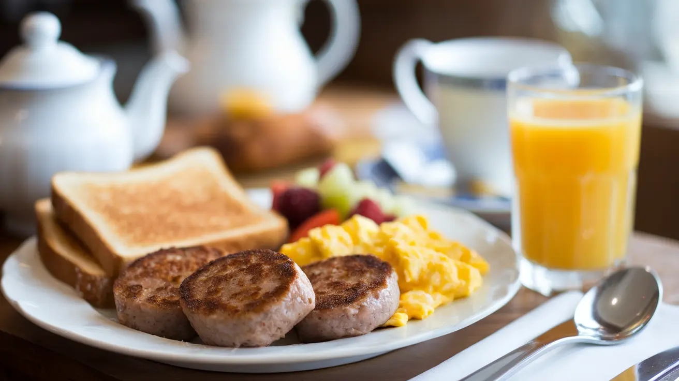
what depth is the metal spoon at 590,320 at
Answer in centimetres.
It's 46.8 cm away.

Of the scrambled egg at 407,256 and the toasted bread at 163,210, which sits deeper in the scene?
It would be the toasted bread.

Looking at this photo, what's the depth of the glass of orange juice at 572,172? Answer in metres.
The glass of orange juice at 572,172 sits about 0.510 m away.

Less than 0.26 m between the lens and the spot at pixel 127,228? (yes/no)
no

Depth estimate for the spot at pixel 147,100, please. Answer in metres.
Roughly 0.641 m from the viewpoint.

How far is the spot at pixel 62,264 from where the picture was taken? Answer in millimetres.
492 mm, roughly.

